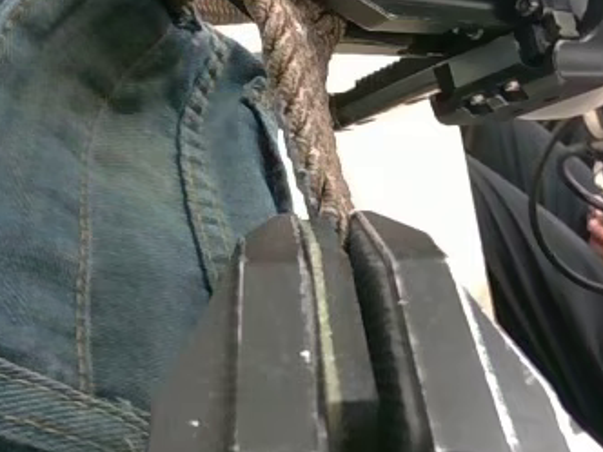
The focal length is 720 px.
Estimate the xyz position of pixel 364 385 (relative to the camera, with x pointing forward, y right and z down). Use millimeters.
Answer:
(64, 6, 14)

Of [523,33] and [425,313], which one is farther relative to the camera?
[523,33]

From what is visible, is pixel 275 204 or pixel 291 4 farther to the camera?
pixel 275 204

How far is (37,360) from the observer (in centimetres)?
15.3

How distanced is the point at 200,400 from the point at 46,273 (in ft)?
0.385

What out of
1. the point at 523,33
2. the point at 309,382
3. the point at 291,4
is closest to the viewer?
the point at 309,382

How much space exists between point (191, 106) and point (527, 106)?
4.37 inches

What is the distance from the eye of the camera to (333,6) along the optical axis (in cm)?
13.2

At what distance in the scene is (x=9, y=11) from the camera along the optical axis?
0.587 feet

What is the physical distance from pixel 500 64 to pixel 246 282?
4.89 inches

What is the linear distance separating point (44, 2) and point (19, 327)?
0.088 metres

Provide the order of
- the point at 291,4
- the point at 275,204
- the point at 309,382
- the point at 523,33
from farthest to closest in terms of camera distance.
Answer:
the point at 275,204, the point at 523,33, the point at 291,4, the point at 309,382

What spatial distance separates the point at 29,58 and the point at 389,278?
14.9cm

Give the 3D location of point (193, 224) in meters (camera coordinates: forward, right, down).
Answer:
(0.208, -0.032, -0.001)

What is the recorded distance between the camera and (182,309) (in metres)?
0.187

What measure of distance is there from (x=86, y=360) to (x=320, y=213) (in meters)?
0.091

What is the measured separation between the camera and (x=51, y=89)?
0.639 feet

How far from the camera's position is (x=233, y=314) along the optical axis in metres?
0.068

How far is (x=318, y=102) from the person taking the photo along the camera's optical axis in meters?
0.108

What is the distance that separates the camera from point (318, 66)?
118 mm

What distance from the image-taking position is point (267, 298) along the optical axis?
6.9 centimetres

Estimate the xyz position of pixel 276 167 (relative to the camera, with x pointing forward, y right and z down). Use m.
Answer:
(0.248, -0.009, -0.020)
